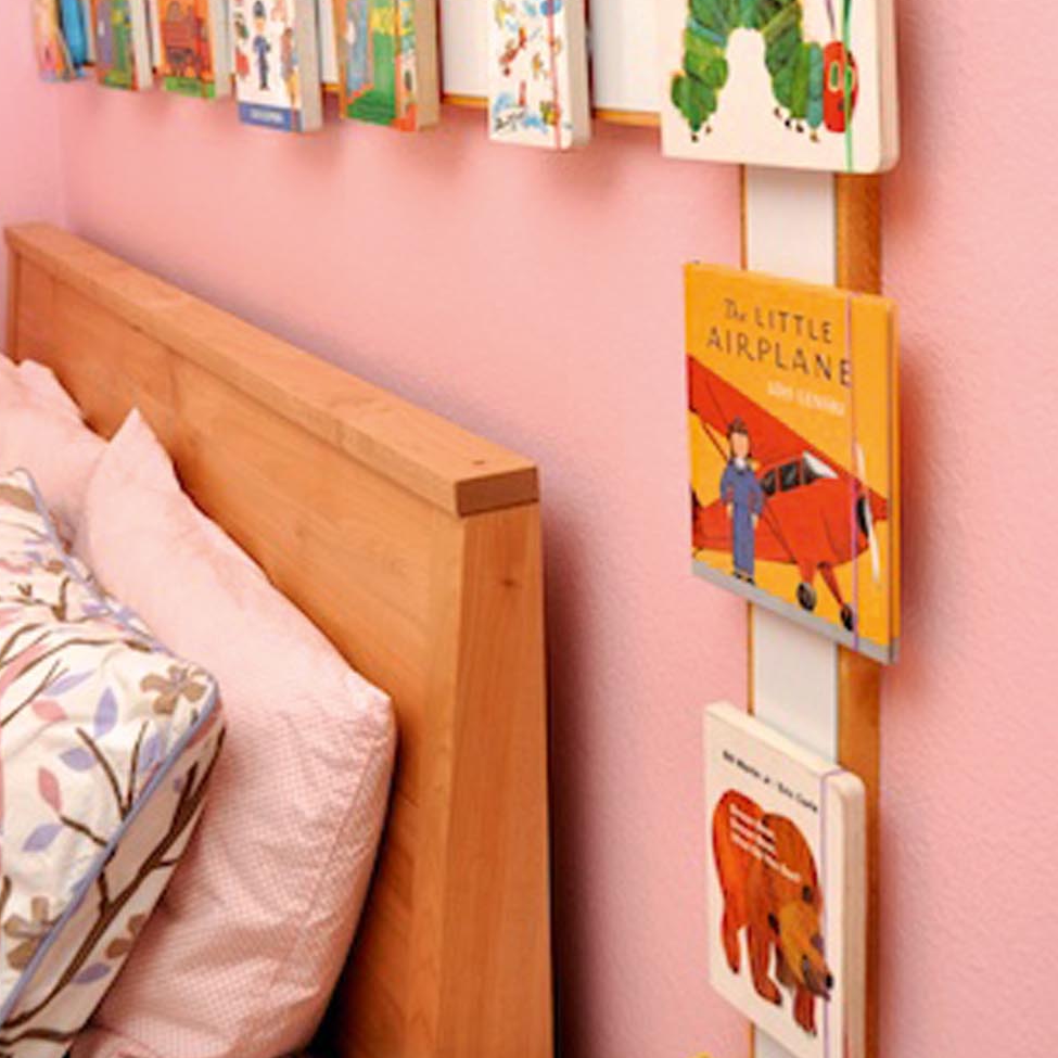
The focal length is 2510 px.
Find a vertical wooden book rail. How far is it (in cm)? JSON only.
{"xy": [808, 209], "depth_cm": 122.3}
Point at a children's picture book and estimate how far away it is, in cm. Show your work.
Position in the image: (795, 450)
Edge pixels: (761, 272), (830, 637)
Size in pixels = sqrt((830 - 761)^2 + (637 - 272)^2) = 371 px
Physical size ≈ 18.2 cm
Depth = focal length * physical size / size in pixels = 2510 * 18.2 / 371 = 123.1 cm
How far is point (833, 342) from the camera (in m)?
1.195
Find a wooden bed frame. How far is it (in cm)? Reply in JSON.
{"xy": [442, 667], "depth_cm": 147.1}
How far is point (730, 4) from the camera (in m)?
1.229
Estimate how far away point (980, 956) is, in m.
1.194
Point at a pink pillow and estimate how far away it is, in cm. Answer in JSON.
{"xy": [253, 811], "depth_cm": 151.1}
